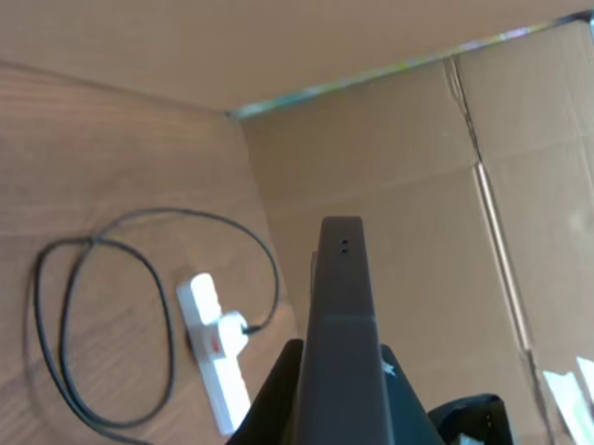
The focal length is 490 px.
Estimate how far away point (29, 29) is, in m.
0.403
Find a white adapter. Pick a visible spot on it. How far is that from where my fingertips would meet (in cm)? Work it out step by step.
Where the fingertips would meet: pixel (341, 365), depth ≈ 9.5 cm
White adapter: pixel (215, 332), depth ≈ 60.5 cm
Ahead = object depth - fingertip depth = 60.5 - 9.5 = 51.0 cm
Right of the fingertips ≈ -16.0 cm
Down from the fingertips ≈ 13.9 cm
Distance = √(ahead² + right² + down²) = √(51.0² + (-16.0)² + 13.9²) = 55.2 cm
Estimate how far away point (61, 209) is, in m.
0.468
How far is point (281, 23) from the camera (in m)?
0.560
